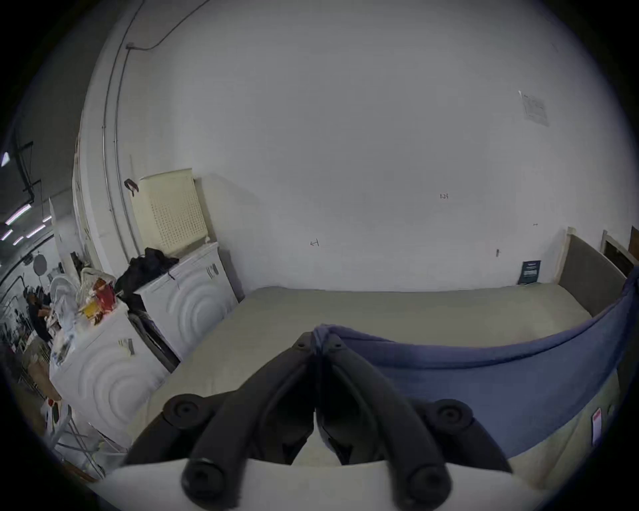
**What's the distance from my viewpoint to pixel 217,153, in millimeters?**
903

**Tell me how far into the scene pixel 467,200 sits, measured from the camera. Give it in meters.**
0.650

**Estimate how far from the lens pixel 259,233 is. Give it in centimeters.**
105.2

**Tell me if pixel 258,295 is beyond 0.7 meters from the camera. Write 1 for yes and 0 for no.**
1

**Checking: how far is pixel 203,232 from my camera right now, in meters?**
1.034

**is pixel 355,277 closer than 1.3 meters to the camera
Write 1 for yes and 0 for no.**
1

